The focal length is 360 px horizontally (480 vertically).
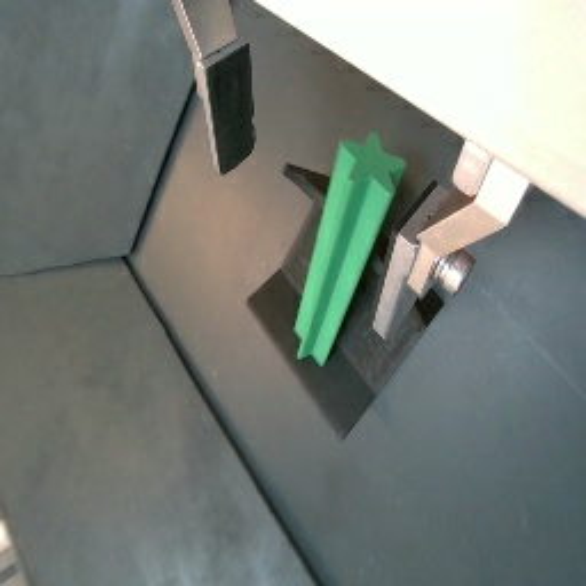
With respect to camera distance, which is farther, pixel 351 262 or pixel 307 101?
pixel 307 101

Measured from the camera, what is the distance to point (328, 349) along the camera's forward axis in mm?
277

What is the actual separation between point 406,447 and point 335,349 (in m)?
0.083

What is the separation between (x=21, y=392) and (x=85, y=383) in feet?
0.227

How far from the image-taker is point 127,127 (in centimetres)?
37.7

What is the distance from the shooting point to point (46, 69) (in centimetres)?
35.0

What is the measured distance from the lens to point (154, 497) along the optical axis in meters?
0.358

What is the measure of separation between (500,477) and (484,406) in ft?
0.132

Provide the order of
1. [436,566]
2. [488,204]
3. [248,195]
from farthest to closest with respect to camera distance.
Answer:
[248,195]
[436,566]
[488,204]

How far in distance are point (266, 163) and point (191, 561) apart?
0.294 meters

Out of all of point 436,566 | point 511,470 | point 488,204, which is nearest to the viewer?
point 488,204

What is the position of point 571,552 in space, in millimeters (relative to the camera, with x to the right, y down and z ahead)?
(192, 132, 240)

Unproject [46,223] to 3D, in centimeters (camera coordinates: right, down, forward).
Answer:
(-28.2, -6.2, 41.6)

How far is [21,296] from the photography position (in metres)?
0.431

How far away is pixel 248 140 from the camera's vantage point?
0.154 m

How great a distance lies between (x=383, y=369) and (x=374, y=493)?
0.087 m

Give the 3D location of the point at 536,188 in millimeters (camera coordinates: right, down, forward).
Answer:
(164, -51, 232)

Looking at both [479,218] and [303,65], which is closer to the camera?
[479,218]

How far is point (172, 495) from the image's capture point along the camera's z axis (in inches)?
14.13

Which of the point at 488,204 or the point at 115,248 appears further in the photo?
the point at 115,248

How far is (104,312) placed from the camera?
0.425m

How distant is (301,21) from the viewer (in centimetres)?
9.1

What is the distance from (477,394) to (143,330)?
34.7 cm
